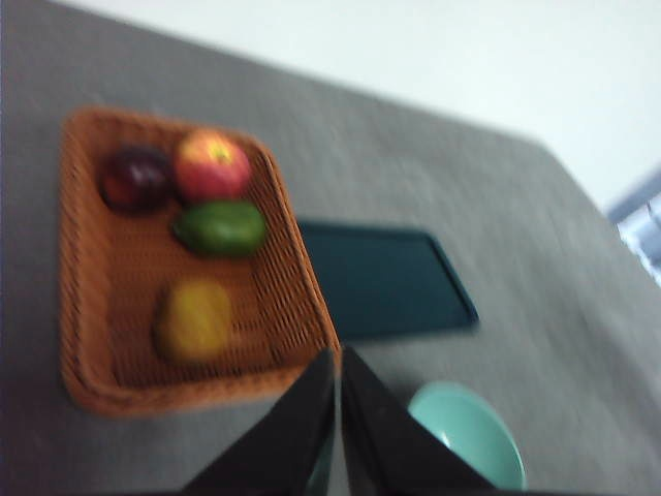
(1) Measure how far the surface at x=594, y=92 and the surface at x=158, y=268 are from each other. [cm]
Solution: about 107.3 cm
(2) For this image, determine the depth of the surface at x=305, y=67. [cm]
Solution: about 80.2 cm
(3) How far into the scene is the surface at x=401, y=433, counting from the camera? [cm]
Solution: about 8.0 cm
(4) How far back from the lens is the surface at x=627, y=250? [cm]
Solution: about 101.1 cm
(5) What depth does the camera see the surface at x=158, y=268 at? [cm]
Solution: about 41.1 cm
